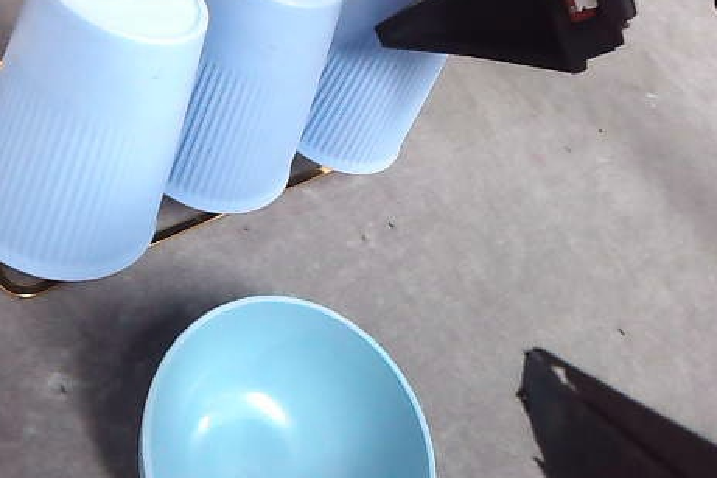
Q1. Hit the ribbed blue cup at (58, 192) from its left side, as seen in the image: would it move toward the picture's middle?
A1. yes

Q2. Would pulling the ribbed blue cup to the right bring it closer to the centre of the photo?
A2. yes

